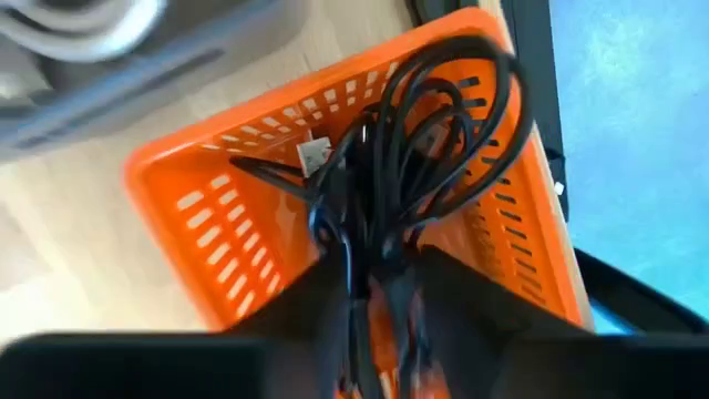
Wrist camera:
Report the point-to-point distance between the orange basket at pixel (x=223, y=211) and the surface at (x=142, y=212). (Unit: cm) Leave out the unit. 2.8
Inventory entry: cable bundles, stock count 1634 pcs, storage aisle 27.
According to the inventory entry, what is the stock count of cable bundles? 1634 pcs
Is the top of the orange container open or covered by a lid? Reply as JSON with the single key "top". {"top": "open"}
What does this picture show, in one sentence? Seen from above, a gripper's blurry dark jaws are at a bundle of looped black cables over an orange plastic basket with slotted sides, with a grey container holding something white nearby.
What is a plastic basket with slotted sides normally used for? It is normally used for storing, sorting or carrying small items.
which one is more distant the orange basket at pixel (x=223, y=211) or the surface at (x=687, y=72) surface at (x=687, y=72)
